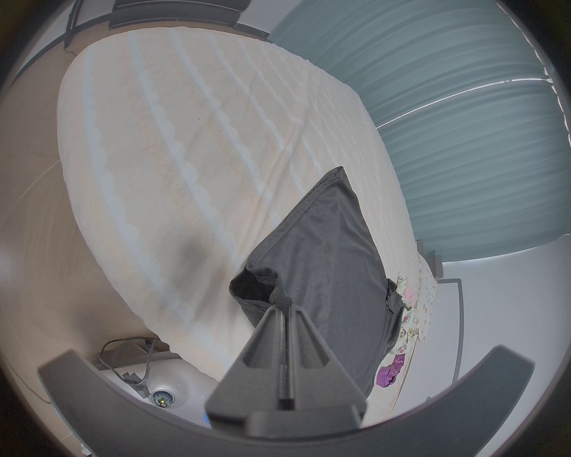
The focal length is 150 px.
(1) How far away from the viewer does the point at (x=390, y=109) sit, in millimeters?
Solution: I'd estimate 988 mm.
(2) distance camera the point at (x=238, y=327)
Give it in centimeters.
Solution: 14.5 cm or so.
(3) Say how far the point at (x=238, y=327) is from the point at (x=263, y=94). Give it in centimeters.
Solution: That's roughly 36.3 cm.
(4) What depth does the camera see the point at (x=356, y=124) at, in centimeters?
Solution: It's roughly 56.0 cm from the lens.
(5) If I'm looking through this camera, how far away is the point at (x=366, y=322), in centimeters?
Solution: Close to 31.9 cm.
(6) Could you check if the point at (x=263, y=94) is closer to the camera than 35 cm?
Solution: Yes.
